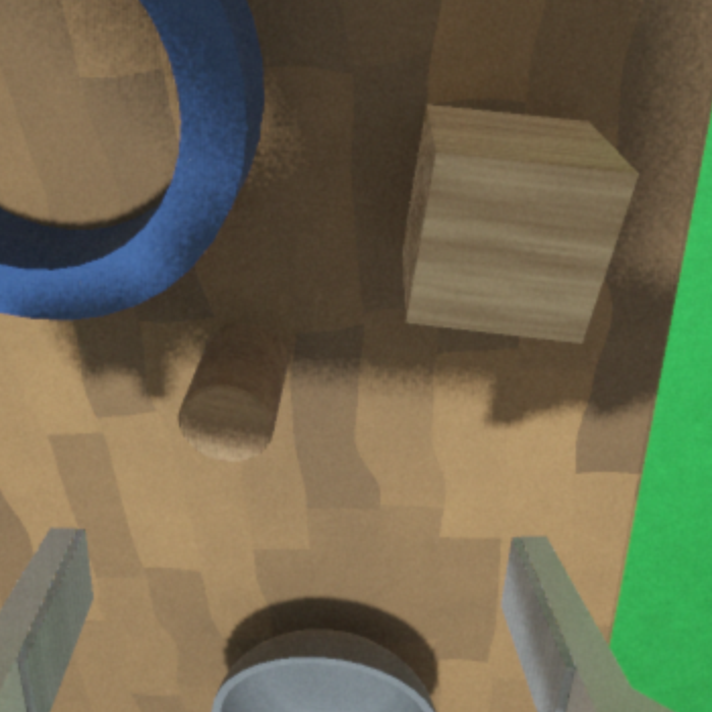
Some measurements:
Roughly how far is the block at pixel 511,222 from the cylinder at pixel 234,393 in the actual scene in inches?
Looks like 2.9 inches.
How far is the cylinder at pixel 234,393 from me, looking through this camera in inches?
The camera is 6.5 inches from the cylinder at pixel 234,393.
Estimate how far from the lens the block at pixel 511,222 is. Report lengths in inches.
I'd say 5.3 inches.
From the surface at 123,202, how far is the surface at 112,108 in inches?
About 0.9 inches.
